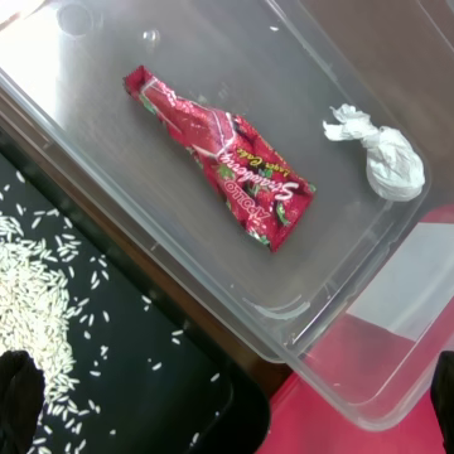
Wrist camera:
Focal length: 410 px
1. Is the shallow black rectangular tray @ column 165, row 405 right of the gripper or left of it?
left
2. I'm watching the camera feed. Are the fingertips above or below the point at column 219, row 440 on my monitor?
above
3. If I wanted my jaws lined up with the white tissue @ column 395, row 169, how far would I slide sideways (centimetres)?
10.3cm to the right
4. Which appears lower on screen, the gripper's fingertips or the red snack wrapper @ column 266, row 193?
the gripper's fingertips
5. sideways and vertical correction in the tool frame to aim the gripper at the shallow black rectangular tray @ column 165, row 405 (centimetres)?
4.3cm to the left / 13.4cm down
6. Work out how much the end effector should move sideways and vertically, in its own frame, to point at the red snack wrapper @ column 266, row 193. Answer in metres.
0.019m to the right / 0.023m down
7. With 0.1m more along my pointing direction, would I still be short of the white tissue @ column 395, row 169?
yes
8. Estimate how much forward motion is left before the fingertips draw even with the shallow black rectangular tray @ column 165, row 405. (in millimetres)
105mm
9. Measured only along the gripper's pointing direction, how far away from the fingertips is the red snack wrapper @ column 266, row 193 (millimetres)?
172mm
